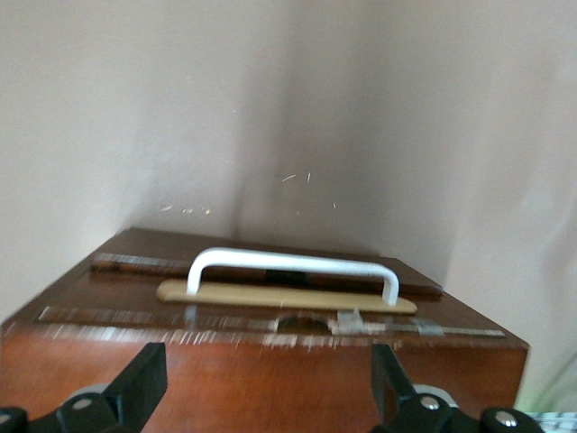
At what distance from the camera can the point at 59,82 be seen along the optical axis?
0.346 metres

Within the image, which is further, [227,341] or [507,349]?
[507,349]

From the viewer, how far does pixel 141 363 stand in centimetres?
13.1

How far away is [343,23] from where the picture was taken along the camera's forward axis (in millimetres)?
391

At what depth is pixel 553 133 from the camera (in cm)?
47.4

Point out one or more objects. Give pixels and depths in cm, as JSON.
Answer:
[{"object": "white bar handle", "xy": [293, 267], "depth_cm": 26.1}]

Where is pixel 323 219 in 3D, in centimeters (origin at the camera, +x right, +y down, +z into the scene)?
(3.9, -0.1, 42.9)

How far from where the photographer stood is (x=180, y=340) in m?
0.200

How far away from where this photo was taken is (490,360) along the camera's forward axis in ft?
0.827

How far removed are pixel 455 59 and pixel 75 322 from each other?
47.3 cm

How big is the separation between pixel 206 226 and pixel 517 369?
0.319 meters

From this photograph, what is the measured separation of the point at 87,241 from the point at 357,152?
32.2 centimetres

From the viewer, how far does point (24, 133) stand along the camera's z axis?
1.142ft

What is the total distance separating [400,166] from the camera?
0.437 metres

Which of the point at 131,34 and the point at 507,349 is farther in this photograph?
the point at 131,34

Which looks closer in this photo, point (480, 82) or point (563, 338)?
point (480, 82)

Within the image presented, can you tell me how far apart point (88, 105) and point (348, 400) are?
0.363 metres

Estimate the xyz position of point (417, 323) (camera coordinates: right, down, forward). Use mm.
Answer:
(93, 76, 256)
